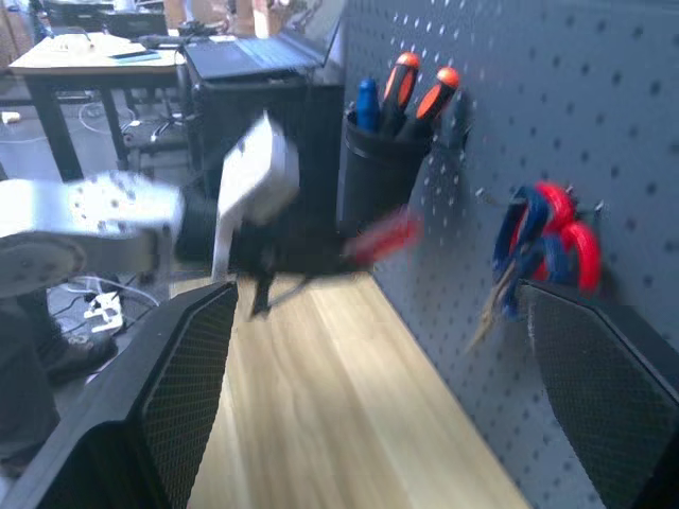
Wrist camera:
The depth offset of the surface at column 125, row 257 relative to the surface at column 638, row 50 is 6.4 centimeters.
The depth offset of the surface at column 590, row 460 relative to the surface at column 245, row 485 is -29.8 centimeters.
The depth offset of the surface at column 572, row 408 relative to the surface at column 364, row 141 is -28.6 centimeters.
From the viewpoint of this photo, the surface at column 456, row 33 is 36.3 centimeters away.
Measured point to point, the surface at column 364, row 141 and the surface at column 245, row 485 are 32.7 centimeters apart.
